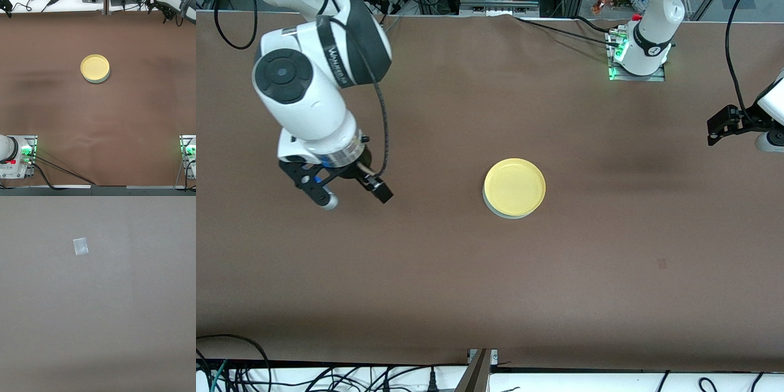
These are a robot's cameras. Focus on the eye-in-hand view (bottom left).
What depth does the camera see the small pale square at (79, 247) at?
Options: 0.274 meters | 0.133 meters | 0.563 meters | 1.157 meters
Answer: 0.563 meters
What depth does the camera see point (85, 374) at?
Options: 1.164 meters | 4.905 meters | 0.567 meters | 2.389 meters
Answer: 0.567 meters
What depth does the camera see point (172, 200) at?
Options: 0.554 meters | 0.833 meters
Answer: 0.554 meters
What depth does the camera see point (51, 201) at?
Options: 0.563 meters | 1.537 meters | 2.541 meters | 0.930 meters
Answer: 0.563 meters
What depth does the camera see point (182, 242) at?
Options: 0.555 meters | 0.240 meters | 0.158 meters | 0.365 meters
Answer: 0.555 meters
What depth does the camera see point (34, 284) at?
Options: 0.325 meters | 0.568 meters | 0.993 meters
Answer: 0.568 meters
